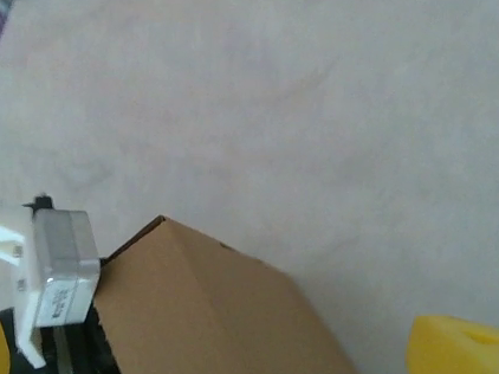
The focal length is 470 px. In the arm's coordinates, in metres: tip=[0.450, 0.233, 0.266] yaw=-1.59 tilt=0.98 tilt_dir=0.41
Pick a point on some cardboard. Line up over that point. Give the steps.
Cardboard: at (231, 362)
Spot straight below the gripper: (414, 352)
Gap right in the picture ≈ -0.038 m
Gap up in the picture ≈ -0.005 m
Picture right, in the arm's axes = (cos(yaw), sin(yaw)) = (cos(-1.59), sin(-1.59)) = (-0.019, -1.000)
Picture up, in the arm's axes = (-sin(yaw), cos(yaw)) = (1.000, -0.019)
Move = gap right × picture right + gap up × picture up = -0.038 × (-0.019, -1.000) + (-0.005) × (1.000, -0.019) = (-0.004, 0.038) m
Target = tip + move = (0.450, 0.233) + (-0.004, 0.038) = (0.446, 0.271) m
Distance to move = √((-0.004)² + 0.038²) = 0.038 m
Lined up to begin with (within 0.02 m)? 0.038 ≥ 0.02, so no
